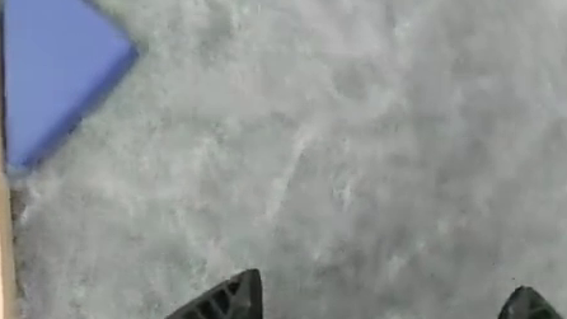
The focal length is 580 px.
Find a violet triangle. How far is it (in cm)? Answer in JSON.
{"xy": [56, 51], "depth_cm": 15.6}
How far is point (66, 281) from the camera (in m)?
0.153
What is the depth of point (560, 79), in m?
0.177
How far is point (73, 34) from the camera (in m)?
0.157
